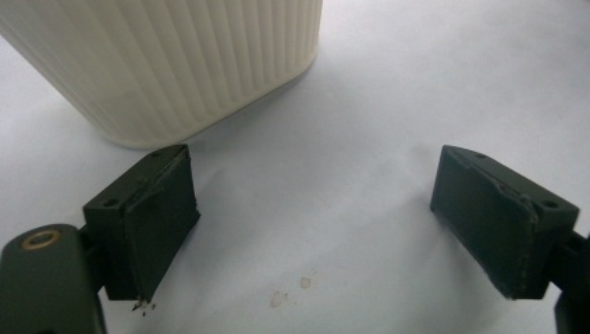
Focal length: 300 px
<question>Checking: how far is the cream pump bottle at (173, 63) from my camera right now? Reply in plain English.</question>
<answer>8.5 centimeters.</answer>
<question>What distance separates the spot at pixel (500, 249) from the camera? Reply in plain English.</question>
<answer>Its depth is about 6.7 centimeters.</answer>
<question>i need the depth for the spot at pixel (355, 270)
Reply in plain English.</question>
<answer>9.5 centimeters, roughly.</answer>
<question>What is the distance between the camera and the spot at pixel (541, 302)? Reply in plain English.</question>
<answer>Estimated at 8.8 centimeters.</answer>
